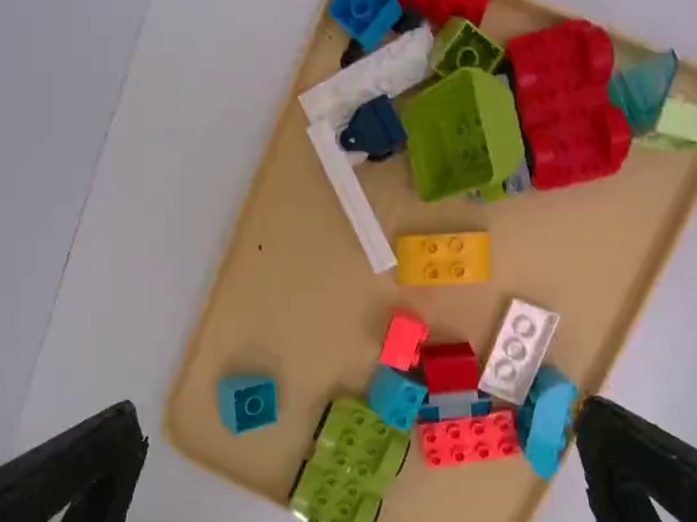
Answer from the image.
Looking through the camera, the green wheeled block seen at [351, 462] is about 302 millimeters away.
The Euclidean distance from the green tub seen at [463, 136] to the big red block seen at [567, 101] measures 69 millimeters.
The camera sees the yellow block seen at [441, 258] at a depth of 285 millimeters.
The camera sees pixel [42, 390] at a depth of 363 millimeters.
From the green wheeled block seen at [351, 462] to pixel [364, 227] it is 160 millimeters.
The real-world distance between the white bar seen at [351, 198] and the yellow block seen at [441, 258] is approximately 69 millimeters.
